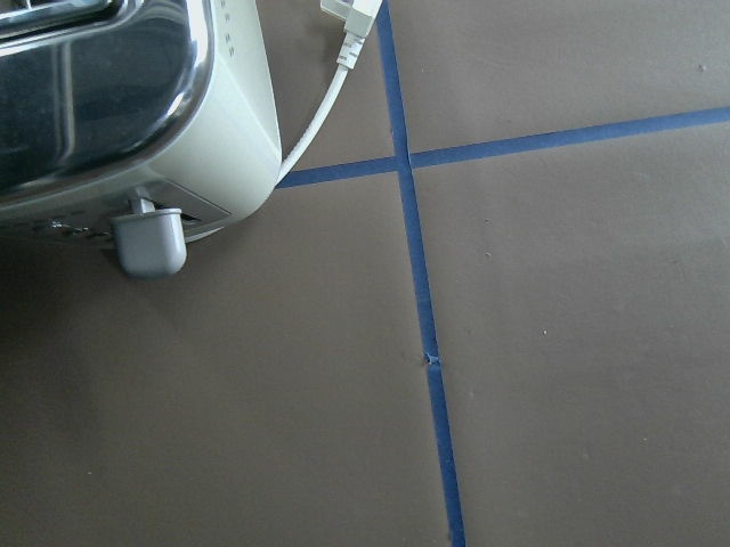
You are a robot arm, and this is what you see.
Estimate the distance between the camera and the surface at (17, 422).
(1) 72.6 cm
(2) 50.6 cm
(3) 35.2 cm
3
Estimate the distance between the camera and the surface at (676, 509).
(1) 35.3 cm
(2) 11.4 cm
(3) 20.1 cm
1
Estimate the distance between the camera and the surface at (110, 158).
(1) 16.9 cm
(2) 4.3 cm
(3) 8.5 cm
1
